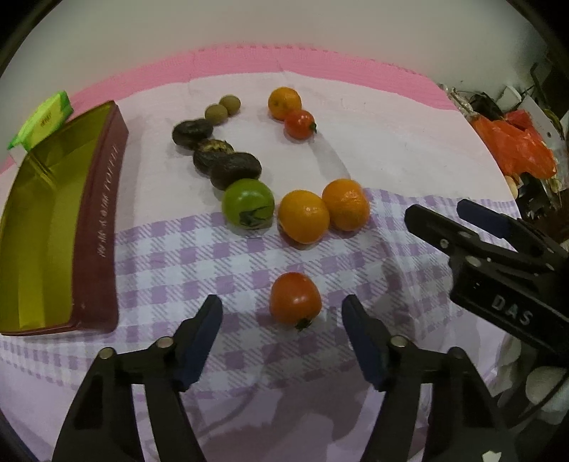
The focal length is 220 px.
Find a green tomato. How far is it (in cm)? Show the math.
Location: (248, 203)
Edges: (222, 200), (274, 206)
Size in the image = √((274 - 222)² + (206 - 200)²) = 52 px
True size ≈ 3.6 cm
Depth = focal length · true size / size in the image = 220 · 3.6 / 52 = 15.2 cm
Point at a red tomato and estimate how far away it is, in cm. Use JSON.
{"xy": [299, 122], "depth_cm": 19.1}
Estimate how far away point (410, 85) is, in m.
0.349
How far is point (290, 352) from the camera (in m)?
0.134
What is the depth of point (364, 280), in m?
0.160
